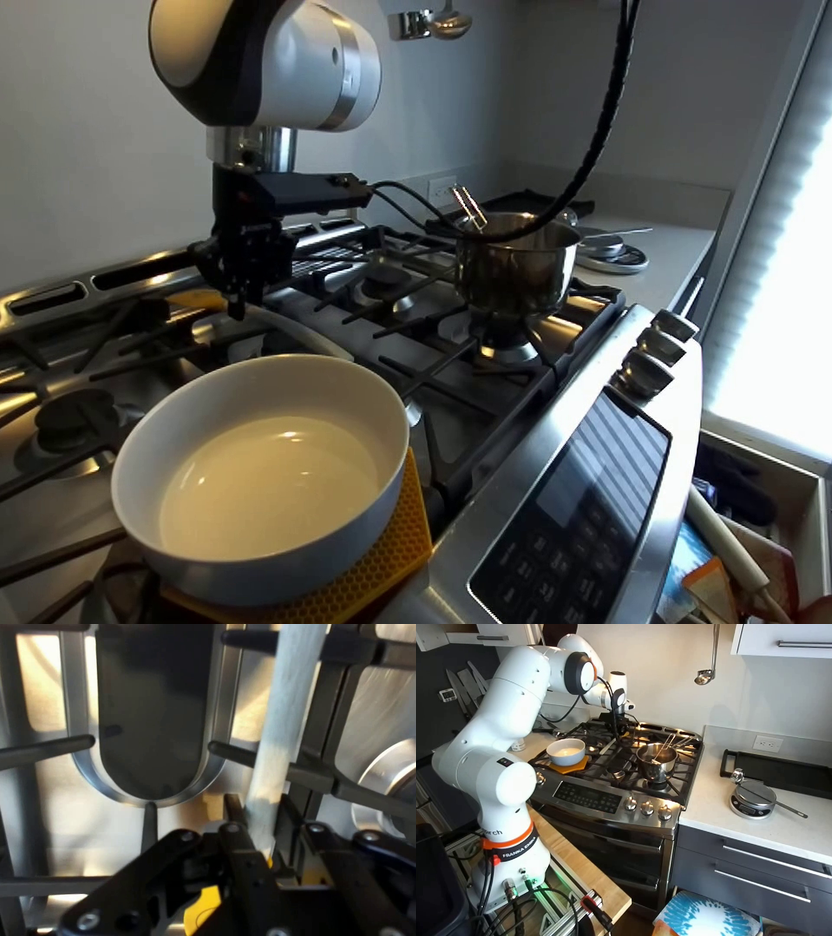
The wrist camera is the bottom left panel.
the spatula at (280, 737) vs point (155, 703) nearer - the spatula at (280, 737)
point (262, 909) vs point (231, 834) nearer - point (262, 909)
point (35, 746) vs point (316, 720) nearer - point (35, 746)
point (291, 694) vs point (133, 752) nearer - point (291, 694)
distance between the spatula at (280, 737) and point (316, 720) - 0.076 m
range point (291, 694) to point (155, 703) - 0.103 m
point (35, 746) to point (231, 834) straight line - 0.108 m
